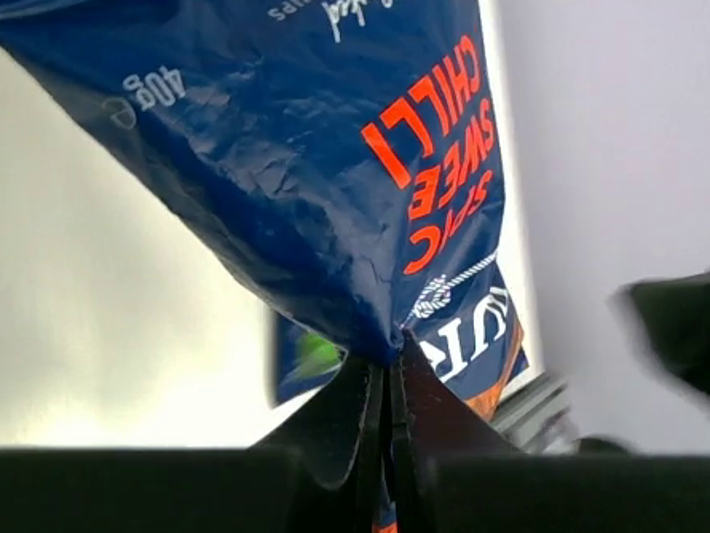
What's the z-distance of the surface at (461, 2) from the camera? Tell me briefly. The depth is 12.9 cm.
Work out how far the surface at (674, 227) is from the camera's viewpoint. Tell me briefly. Approximately 70.0 cm.
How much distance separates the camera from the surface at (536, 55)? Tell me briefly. Somewhere near 77.8 cm.
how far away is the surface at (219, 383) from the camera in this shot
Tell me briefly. Looks like 31.4 cm.
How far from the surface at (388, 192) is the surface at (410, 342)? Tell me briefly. Looks like 3.6 cm.
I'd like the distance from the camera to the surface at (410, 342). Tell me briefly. Its depth is about 13.3 cm.
